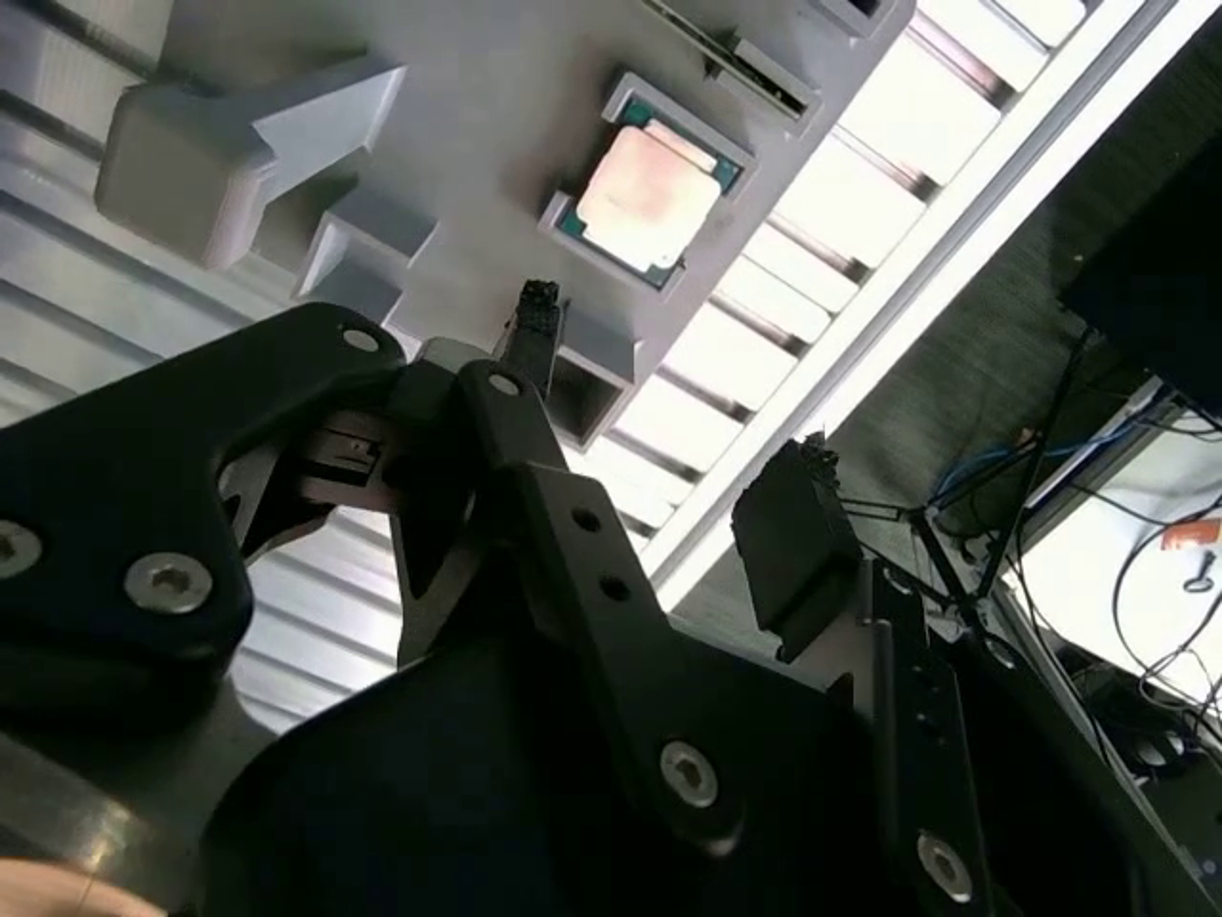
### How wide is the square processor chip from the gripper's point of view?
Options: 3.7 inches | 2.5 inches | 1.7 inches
1.7 inches

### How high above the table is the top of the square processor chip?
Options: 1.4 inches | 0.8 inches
0.8 inches

